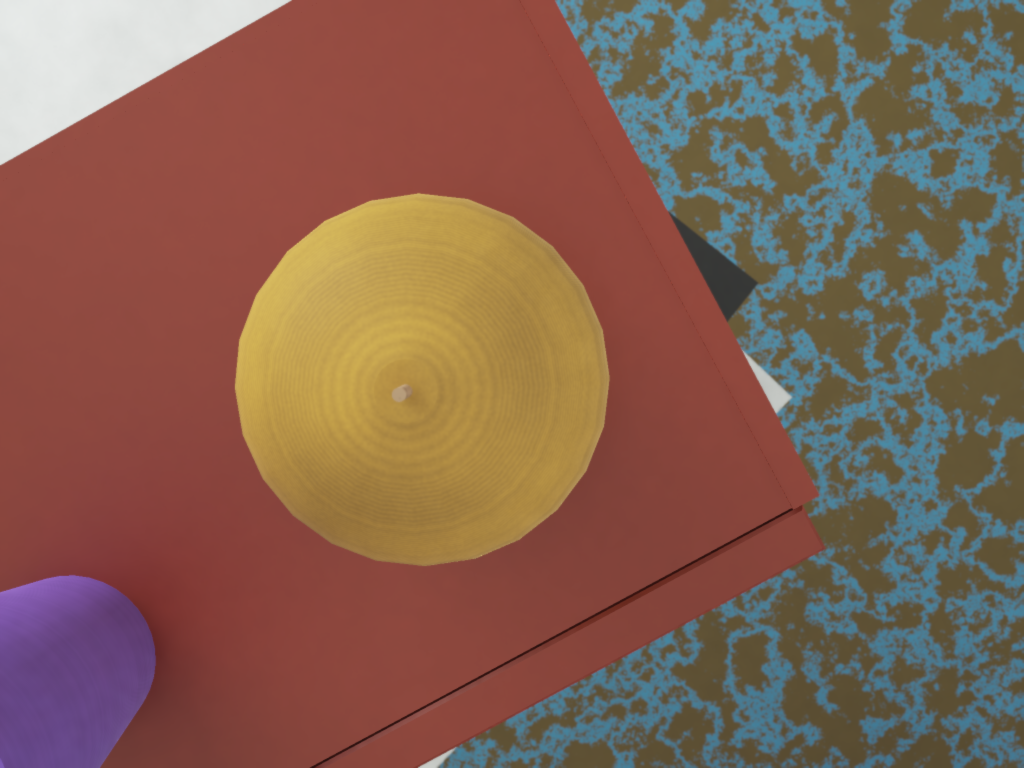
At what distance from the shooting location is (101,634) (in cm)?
22.5

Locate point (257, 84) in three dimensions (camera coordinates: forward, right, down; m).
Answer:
(0.245, -0.068, -0.080)

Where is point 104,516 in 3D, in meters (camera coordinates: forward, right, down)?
(0.251, -0.112, 0.037)

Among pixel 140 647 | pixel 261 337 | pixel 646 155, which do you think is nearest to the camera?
pixel 261 337

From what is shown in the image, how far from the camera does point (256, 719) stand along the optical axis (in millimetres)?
255

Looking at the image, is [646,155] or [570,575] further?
[646,155]

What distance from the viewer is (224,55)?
0.802ft

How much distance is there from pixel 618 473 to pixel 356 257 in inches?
4.17

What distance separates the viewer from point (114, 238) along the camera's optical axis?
0.247 metres

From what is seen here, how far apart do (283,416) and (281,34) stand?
0.396 feet

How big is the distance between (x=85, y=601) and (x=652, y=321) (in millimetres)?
165

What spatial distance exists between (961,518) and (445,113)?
1.609 meters

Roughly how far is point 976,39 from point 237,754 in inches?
67.35

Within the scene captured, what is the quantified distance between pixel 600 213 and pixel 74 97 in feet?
2.496

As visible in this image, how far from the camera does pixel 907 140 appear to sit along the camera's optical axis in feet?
5.136

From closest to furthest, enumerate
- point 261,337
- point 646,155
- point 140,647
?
point 261,337, point 140,647, point 646,155

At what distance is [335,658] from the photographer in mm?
254

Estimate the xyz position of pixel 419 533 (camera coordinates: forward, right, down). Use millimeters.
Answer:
(183, -19, 30)

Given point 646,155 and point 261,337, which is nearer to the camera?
point 261,337

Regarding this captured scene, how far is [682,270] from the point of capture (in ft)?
0.810

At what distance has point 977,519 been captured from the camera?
1602 mm

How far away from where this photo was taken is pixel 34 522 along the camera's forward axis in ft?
0.825
